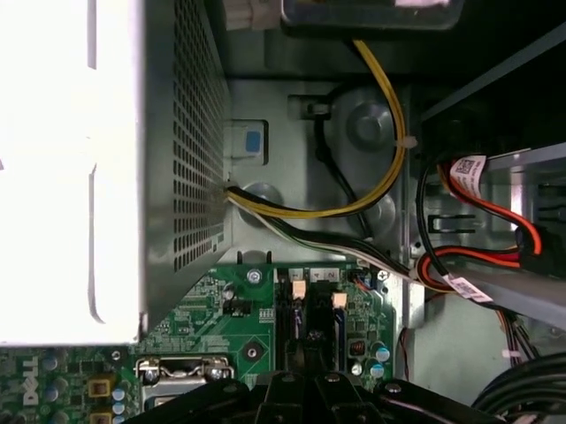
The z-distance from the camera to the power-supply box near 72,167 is 5.3 centimeters.
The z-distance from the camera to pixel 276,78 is 20.7 centimeters.
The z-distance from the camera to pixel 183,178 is 8.4 centimeters.
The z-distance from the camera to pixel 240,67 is 19.1 centimeters.
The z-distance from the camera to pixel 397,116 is 14.7 centimeters.
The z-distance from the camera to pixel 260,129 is 20.8 centimeters.
